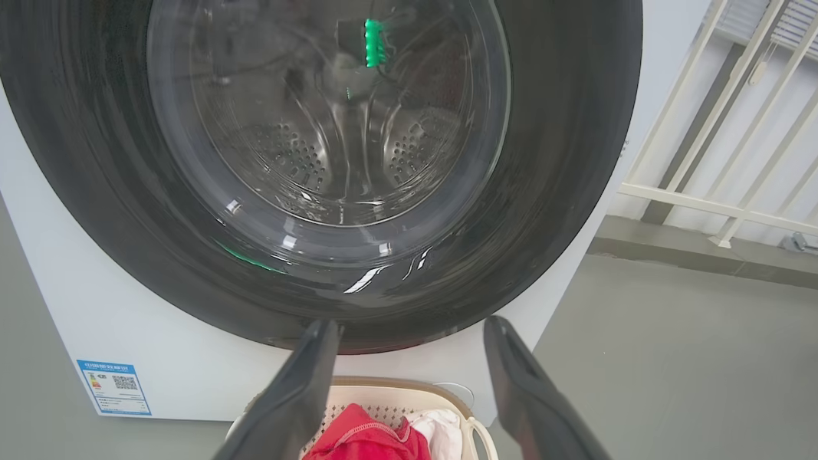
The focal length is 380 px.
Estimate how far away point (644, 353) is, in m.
0.900
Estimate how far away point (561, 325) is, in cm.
93.3
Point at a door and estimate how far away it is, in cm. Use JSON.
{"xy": [569, 152], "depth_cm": 32.4}
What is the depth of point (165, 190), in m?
0.328
